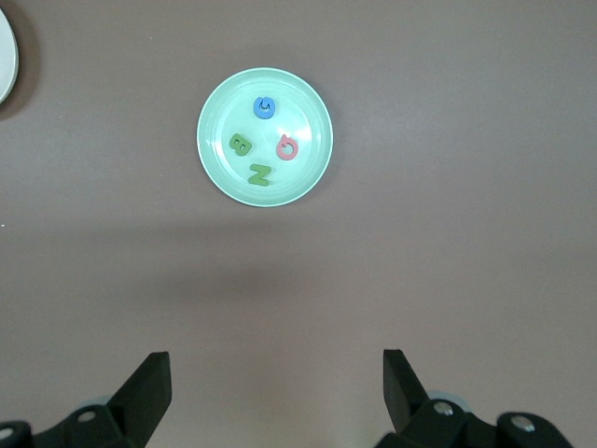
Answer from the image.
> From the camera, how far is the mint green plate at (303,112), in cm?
The mint green plate at (303,112) is at a depth of 53.4 centimetres.
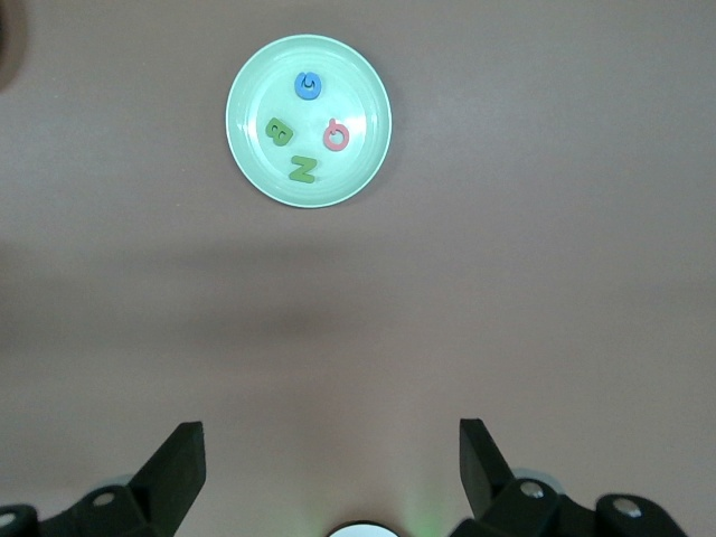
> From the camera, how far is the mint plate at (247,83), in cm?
The mint plate at (247,83) is at a depth of 51.3 centimetres.
